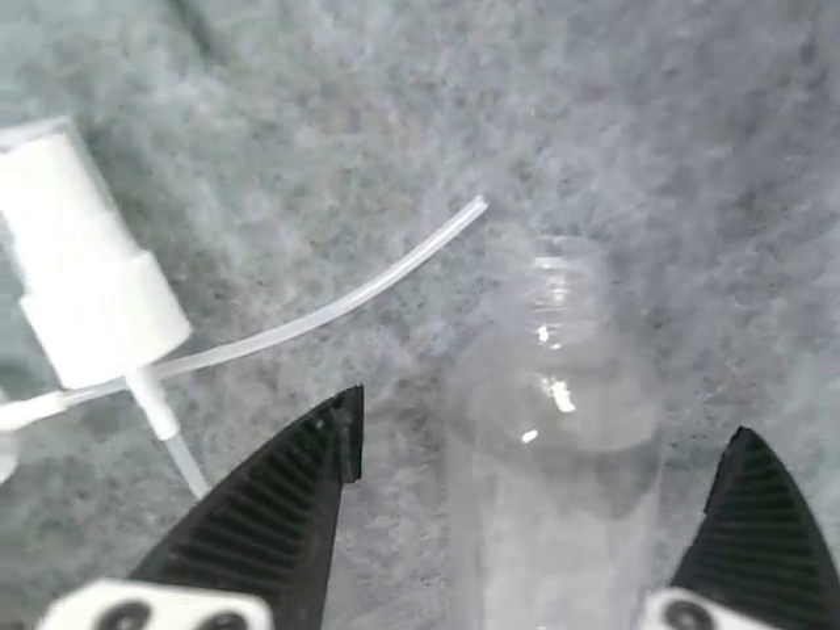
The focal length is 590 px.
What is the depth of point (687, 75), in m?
0.120
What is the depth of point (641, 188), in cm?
12.7
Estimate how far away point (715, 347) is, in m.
0.143
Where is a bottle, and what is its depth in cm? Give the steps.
Pixel: (553, 414)
Endpoints: (447, 438), (658, 431)
Size in pixels = sqrt((658 - 447)^2 + (438 - 431)^2) = 211 px
True size ≈ 5.3 cm
Depth = focal length * true size / size in pixels = 590 * 5.3 / 211 = 14.8 cm
